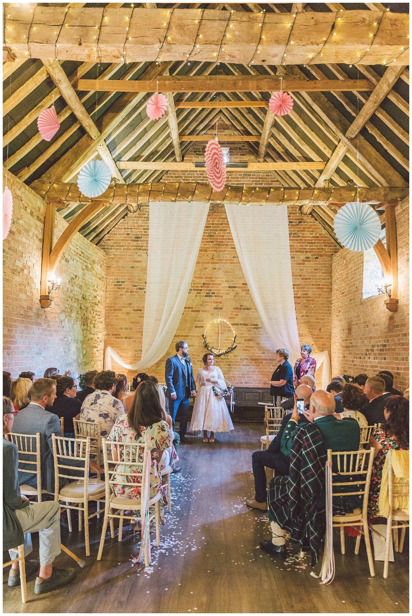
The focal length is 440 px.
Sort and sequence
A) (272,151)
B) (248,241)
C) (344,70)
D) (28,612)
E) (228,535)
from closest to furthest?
(28,612) → (228,535) → (344,70) → (248,241) → (272,151)

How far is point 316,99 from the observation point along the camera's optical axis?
5.82 meters

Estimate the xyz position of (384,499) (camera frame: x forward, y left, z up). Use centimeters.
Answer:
(295, -120, -128)

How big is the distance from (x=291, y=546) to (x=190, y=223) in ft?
15.5

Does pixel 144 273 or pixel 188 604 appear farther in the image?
pixel 144 273

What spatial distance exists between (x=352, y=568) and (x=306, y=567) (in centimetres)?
32

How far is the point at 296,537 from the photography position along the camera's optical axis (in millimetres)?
2861

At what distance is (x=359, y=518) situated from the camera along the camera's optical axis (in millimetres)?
2971

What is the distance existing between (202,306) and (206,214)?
281 centimetres

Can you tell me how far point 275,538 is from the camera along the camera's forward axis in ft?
10.5

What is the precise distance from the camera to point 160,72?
592 cm

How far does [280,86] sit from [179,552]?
5019 millimetres

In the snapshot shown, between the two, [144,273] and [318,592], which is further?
[144,273]

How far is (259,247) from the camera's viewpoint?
6.84 metres

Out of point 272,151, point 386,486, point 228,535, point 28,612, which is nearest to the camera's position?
point 28,612

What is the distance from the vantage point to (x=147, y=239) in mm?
9648

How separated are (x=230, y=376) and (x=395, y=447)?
620 centimetres

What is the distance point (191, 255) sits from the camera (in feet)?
22.8

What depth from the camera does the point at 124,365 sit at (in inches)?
341

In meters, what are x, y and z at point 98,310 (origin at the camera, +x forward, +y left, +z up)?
(9.07, 2.20, -0.05)

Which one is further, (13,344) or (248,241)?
(248,241)

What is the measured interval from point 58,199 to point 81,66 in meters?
1.72

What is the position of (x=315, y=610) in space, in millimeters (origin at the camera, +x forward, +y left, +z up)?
(2516, -624, -1723)
